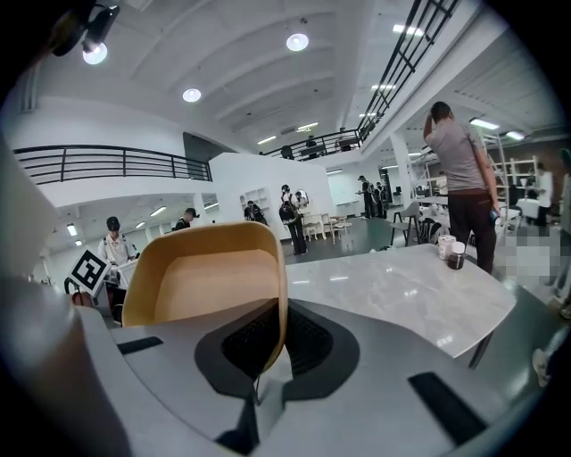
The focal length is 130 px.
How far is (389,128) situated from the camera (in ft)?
7.002

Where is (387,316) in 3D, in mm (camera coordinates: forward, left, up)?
(311, -324, -250)

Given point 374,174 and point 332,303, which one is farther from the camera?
point 374,174

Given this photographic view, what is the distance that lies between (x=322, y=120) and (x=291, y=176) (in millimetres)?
4427

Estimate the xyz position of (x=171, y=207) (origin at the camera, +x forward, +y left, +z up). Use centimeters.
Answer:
(420.4, 410.9, 101.0)

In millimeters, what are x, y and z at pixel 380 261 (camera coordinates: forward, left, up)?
(615, -524, -141)

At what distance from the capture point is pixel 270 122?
17.579 feet

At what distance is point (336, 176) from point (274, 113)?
3.971 metres

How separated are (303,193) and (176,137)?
4726mm

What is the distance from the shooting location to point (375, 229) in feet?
10.444

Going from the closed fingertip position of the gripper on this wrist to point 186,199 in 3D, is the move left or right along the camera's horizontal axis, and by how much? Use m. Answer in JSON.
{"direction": "left", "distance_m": 3.311}

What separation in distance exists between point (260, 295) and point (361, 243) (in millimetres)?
3102

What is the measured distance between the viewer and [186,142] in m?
3.766

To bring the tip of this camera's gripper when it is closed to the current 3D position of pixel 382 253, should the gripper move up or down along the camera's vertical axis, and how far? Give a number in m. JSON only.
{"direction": "down", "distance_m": 0.057}

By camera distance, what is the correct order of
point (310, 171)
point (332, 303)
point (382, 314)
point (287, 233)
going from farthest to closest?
point (287, 233), point (310, 171), point (332, 303), point (382, 314)

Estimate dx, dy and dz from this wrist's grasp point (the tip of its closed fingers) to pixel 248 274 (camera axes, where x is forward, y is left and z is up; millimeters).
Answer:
(40, 30, 8)

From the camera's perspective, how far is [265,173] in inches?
152.62

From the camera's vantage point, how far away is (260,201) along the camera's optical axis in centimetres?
409.9

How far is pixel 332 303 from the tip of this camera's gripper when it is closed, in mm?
449

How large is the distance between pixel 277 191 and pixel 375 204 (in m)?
3.763

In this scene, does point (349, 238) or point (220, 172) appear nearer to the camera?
point (349, 238)

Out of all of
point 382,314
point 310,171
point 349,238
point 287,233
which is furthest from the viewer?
point 287,233

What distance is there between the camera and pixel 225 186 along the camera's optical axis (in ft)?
13.994

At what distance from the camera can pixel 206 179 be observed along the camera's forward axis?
177.81 inches

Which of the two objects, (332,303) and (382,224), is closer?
(332,303)

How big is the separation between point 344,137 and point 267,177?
12.115 feet

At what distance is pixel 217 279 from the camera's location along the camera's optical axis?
148 millimetres
